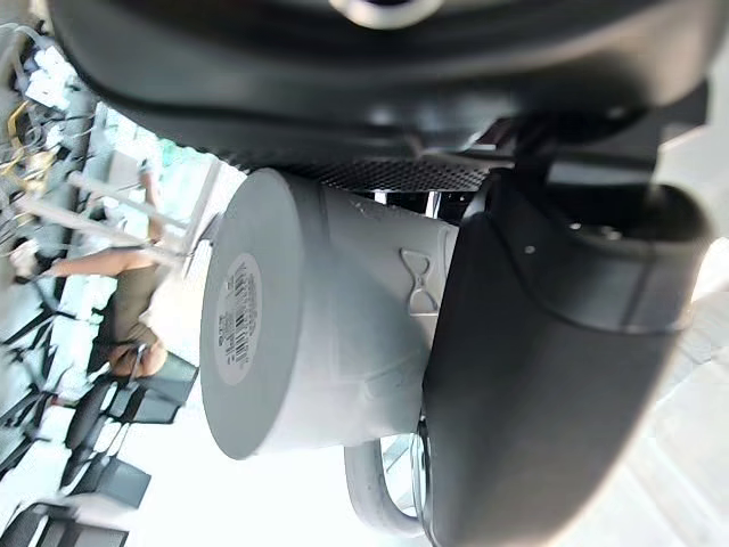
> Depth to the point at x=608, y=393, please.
5.3 cm
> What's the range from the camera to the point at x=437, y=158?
6.7 cm
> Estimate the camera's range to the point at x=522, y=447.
5.8 cm
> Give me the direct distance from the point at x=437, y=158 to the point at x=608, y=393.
5.0 cm
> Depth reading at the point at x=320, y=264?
6.7 cm
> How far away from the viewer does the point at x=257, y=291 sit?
7.5 cm
